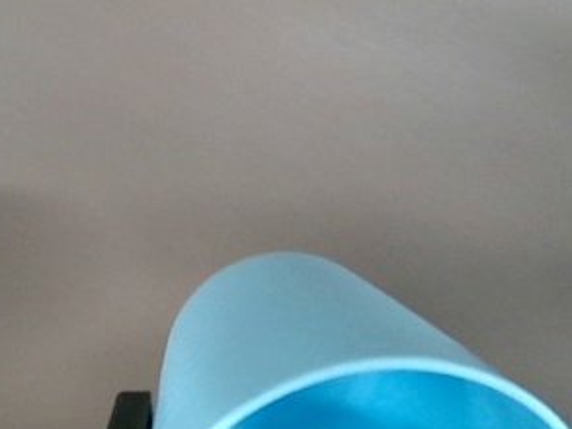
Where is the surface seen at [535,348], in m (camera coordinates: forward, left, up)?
(0.400, -0.125, -0.067)

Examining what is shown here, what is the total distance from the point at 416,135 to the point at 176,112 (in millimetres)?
114

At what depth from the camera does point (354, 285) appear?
0.21 m

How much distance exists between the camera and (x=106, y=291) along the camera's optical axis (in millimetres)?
332

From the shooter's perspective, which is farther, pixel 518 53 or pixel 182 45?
pixel 518 53

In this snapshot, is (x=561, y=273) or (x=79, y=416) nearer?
(x=79, y=416)

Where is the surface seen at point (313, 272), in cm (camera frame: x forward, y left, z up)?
(20.8, -0.7, -1.5)

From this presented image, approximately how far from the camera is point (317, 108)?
1.132 feet

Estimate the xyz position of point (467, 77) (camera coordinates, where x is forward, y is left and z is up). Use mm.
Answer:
(363, -84, 65)

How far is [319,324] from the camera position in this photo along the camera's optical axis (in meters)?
0.15

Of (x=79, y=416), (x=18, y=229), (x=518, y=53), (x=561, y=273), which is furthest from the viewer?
(x=561, y=273)

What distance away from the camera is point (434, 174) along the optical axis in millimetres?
367

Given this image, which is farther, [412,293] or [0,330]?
[412,293]

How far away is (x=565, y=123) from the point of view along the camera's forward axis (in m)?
0.38

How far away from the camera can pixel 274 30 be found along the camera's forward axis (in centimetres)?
33.3

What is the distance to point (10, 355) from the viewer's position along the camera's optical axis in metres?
0.33

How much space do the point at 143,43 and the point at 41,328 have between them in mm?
132

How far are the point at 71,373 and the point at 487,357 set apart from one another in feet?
0.67

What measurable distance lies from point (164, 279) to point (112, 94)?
0.09 meters

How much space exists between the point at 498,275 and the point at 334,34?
0.478ft

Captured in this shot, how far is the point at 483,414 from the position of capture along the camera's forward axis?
16.9cm

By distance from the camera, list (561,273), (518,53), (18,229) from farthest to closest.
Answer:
(561,273), (518,53), (18,229)

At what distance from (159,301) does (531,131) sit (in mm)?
196
